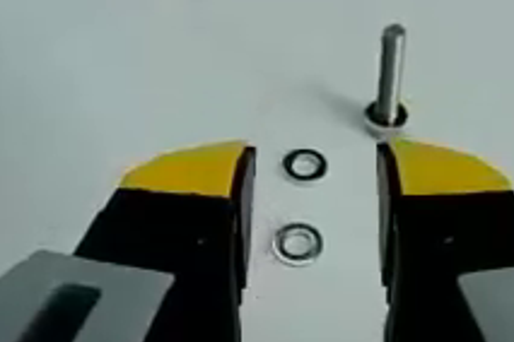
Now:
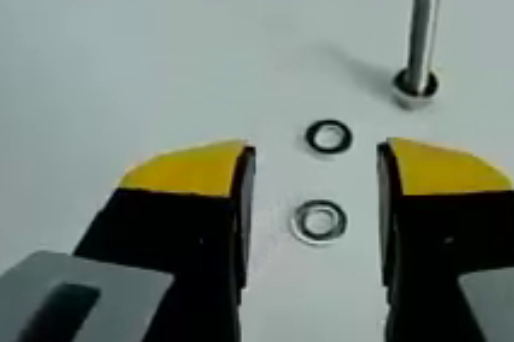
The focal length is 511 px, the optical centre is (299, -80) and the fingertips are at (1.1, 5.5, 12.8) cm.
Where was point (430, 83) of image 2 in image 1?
[400, 113]
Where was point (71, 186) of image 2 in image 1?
[58, 207]
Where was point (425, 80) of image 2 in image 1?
[395, 111]
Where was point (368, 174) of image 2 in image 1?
[343, 199]
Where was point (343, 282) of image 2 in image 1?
[326, 298]
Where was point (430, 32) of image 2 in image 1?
[398, 68]
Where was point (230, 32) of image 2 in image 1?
[211, 63]
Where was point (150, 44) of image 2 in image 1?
[135, 74]
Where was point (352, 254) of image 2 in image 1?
[330, 273]
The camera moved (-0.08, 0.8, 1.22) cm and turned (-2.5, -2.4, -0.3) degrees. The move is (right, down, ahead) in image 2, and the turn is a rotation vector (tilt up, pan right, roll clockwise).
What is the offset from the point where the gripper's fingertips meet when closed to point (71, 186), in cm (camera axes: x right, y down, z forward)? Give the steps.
Same point in image 1: (58, 207)
Lens distortion: too large to triangulate
Depth: about 17.3 cm
Right of the camera: about -9.3 cm
Down from the camera: about 10.9 cm
From the fingertips = (right, down, depth) - fingertips = (-9.3, 10.9, 17.3) - (1.1, 5.5, 12.8) = (-10.4, 5.4, 4.5) cm
Between the fingers? no
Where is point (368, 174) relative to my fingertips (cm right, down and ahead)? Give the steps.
Same point in image 1: (343, 199)
Lens distortion: too large to triangulate
Depth: about 18.0 cm
Right of the camera: about 2.7 cm
Down from the camera: about 9.9 cm
From the fingertips = (right, down, depth) - fingertips = (2.7, 9.9, 18.0) - (1.1, 5.5, 12.8) = (1.6, 4.4, 5.2) cm
Between the fingers? no
